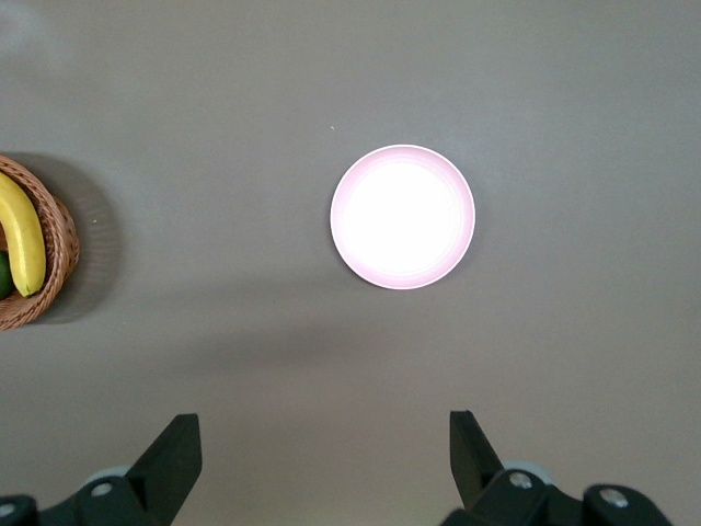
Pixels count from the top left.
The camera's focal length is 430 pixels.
The depth at the banana at [22, 237] is 56.6 cm.
The camera is separated from the pink plate at [403, 216] by 59.8 cm.
The surface at [502, 232] has a depth from the camera of 60.4 cm.
The surface at [559, 279] appears at a camera distance of 60.9 cm.
Looking through the camera, the surface at [334, 480] is about 66.1 cm away.
The surface at [608, 260] sits 60.3 cm from the camera.
The distance between the lens and the surface at [36, 400] is 66.1 cm.
